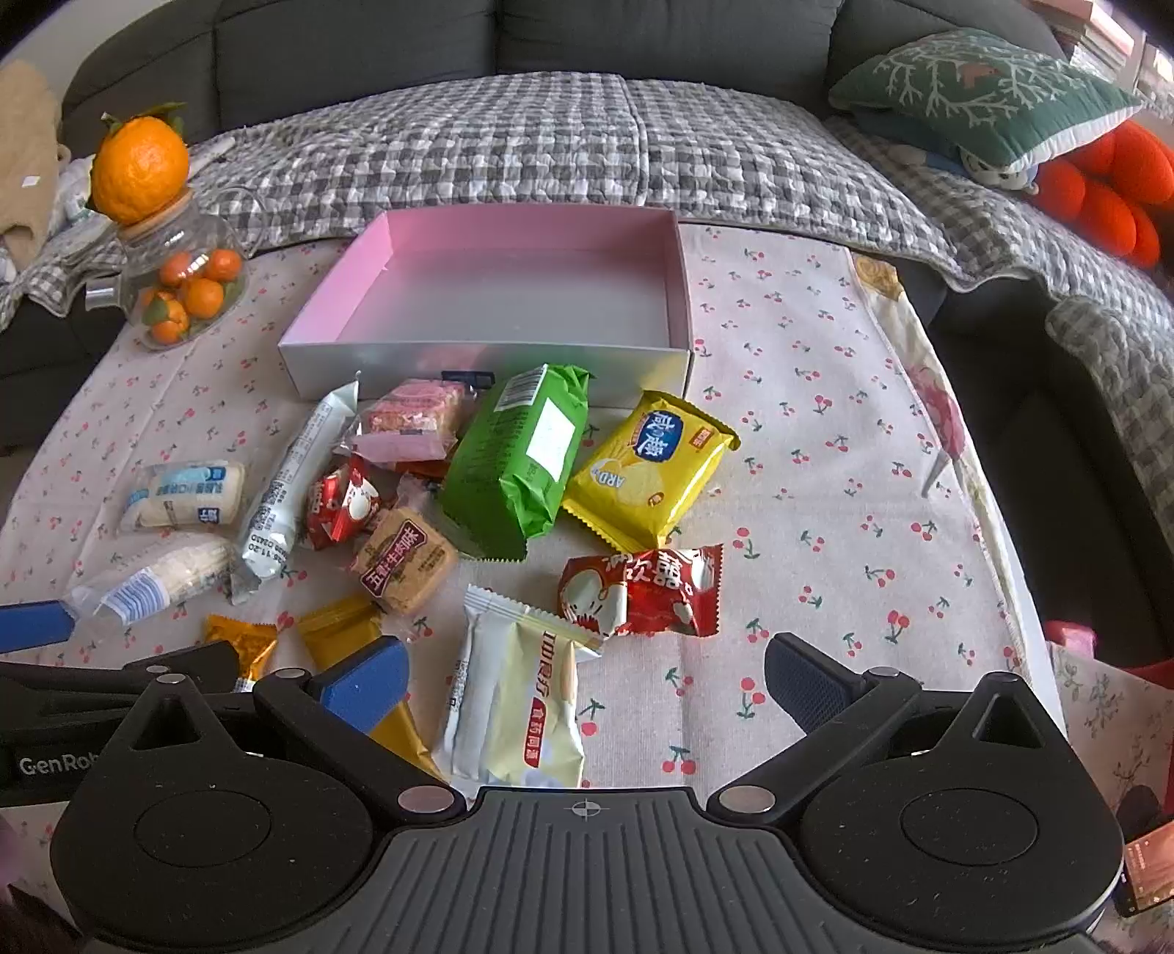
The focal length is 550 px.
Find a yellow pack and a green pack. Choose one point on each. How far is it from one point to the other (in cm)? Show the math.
Yellow pack: pixel (646, 475), depth ≈ 25.8 cm
Green pack: pixel (503, 488), depth ≈ 22.2 cm
Gap in the image plane ≈ 6.2 cm
Depth gap = 25.8 − 22.2 = 3.6 cm
Total distance = √(gap in the image plane² + depth gap²) = √(6.2² + 3.6²) = 7.2 cm
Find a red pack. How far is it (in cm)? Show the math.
Pixel: (654, 591)
Opposite edges: (558, 590), (718, 590)
Size in pixels = 718 − 558 = 160 px
Real size ≈ 6.7 cm
Distance from the camera = focal length × real size ÷ size in pixels = 550 × 6.7 ÷ 160 = 23.0 cm
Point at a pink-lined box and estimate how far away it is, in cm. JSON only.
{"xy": [499, 289], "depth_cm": 39.0}
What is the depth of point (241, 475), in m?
0.275
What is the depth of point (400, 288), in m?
0.395
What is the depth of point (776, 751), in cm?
20.1
